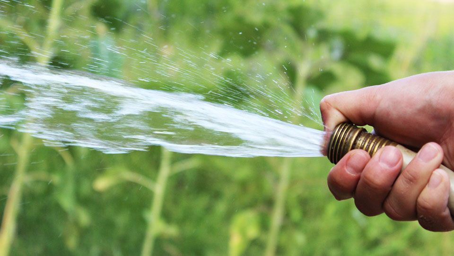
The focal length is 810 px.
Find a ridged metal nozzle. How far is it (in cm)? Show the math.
Location: (353, 141)
Edge pixels: (327, 144), (397, 143)
Apparent size = √((397 − 327)² + (144 − 143)²) = 70 px
True size ≈ 4.0 cm
Depth = focal length × true size / apparent size = 810 × 4.0 / 70 = 46.3 cm
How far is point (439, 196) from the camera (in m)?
0.467
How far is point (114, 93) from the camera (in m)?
0.548
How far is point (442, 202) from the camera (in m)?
0.469
